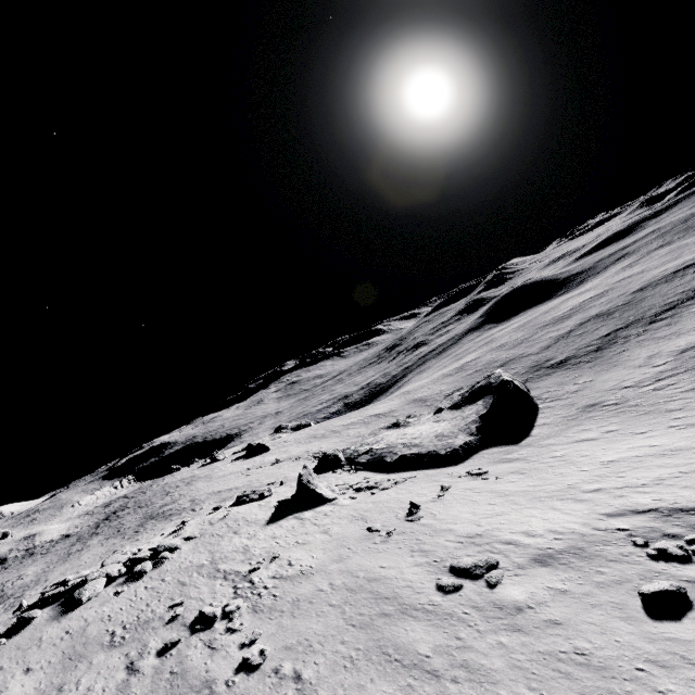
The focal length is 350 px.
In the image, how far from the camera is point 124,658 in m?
14.3

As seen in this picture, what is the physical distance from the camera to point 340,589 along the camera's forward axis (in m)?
15.8

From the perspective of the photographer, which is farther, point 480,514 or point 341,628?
point 480,514

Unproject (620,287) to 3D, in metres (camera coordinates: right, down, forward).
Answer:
(61.99, -13.68, 78.88)

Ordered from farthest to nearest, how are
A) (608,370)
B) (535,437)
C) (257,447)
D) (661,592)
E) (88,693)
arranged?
1. (257,447)
2. (608,370)
3. (535,437)
4. (88,693)
5. (661,592)

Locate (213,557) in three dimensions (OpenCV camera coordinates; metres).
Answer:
(-8.18, 12.82, 21.20)

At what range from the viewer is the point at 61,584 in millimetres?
20469

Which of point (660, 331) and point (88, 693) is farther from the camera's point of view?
point (660, 331)

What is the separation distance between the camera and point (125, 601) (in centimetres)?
1798

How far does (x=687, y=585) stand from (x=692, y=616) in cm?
147

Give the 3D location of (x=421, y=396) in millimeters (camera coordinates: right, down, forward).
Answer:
(16349, 10860, 76375)

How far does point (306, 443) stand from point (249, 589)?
50257mm

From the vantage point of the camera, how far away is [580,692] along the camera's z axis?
898cm

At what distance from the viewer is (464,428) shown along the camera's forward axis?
3909cm

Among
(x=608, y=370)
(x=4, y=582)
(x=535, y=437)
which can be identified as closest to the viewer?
(x=535, y=437)

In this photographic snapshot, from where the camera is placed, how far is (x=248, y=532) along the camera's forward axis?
23844 mm

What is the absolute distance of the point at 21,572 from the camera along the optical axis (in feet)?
163

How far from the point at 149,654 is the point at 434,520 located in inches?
585

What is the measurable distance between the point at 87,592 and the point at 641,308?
76.5 m

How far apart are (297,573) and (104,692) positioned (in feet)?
26.8

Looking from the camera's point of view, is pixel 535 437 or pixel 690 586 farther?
pixel 535 437

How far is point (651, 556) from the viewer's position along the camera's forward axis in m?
13.2

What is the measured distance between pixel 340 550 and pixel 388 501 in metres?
7.08
